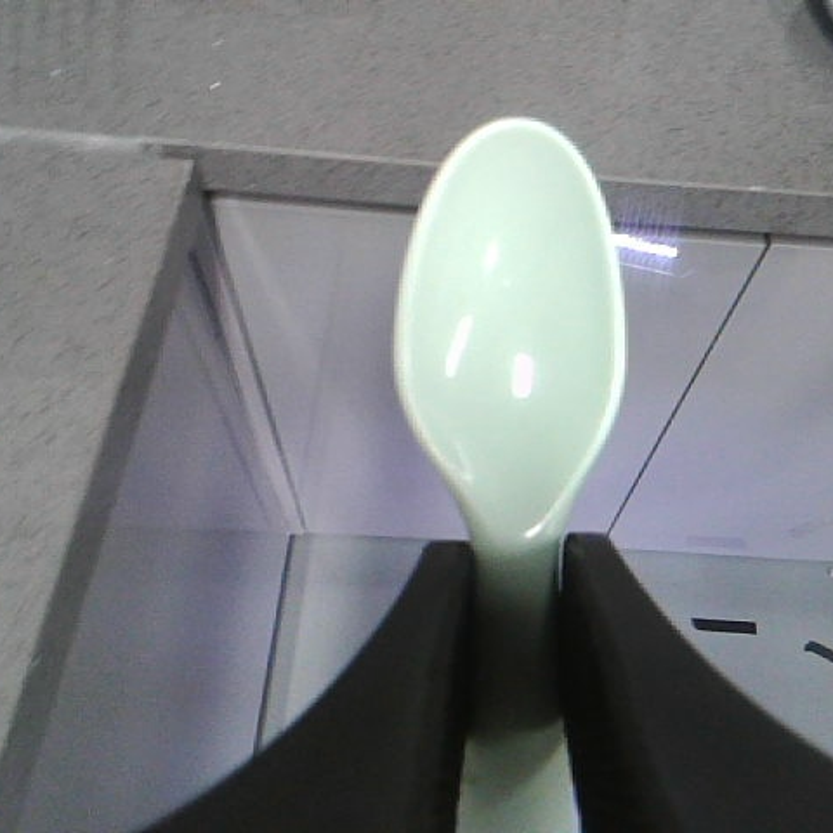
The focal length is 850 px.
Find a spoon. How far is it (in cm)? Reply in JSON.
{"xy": [509, 304], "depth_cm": 11.8}
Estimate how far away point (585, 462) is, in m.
0.119
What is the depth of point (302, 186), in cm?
57.3
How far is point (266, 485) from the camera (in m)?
0.925
